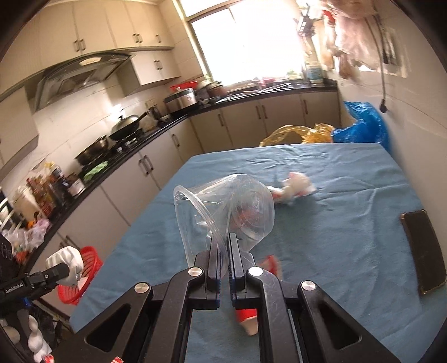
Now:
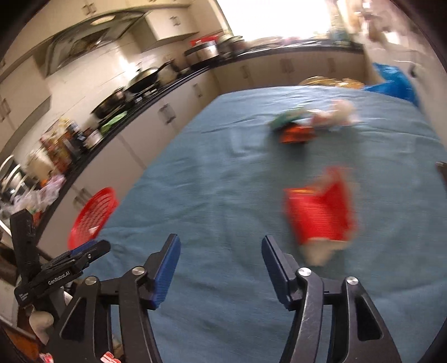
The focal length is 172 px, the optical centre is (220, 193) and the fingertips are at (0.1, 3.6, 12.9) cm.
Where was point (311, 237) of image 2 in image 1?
[247, 317]
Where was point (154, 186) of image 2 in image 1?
[129, 256]
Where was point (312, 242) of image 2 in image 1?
[248, 321]
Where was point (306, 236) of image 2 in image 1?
[244, 317]
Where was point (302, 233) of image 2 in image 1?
[240, 314]
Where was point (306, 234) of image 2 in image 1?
[244, 314]
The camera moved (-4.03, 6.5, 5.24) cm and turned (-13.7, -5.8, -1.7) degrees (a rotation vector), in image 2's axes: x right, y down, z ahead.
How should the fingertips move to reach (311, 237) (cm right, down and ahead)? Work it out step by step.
Same point in image 1: (247, 317)
Lens distortion: too large to triangulate
Depth by eye ≈ 13.6 cm
Right of the camera ≈ 8.3 cm
Down from the camera ≈ 4.0 cm
Offset = (right, down, depth) − fingertips = (8.3, 4.0, 13.6) − (0.1, 3.6, 12.9) = (8.2, 0.4, 0.7) cm
Would the fingertips close on that exact spot? no
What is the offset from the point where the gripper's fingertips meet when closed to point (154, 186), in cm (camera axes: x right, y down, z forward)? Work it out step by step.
Same point in image 1: (129, 256)
Lens distortion: too large to triangulate
Depth by eye ≈ 31.6 cm
Right of the camera ≈ -12.7 cm
Down from the camera ≈ -1.3 cm
Offset = (right, down, depth) − fingertips = (-12.7, -1.3, 31.6) − (0.1, 3.6, 12.9) = (-12.8, -4.9, 18.7) cm
Would the fingertips close on that exact spot? no
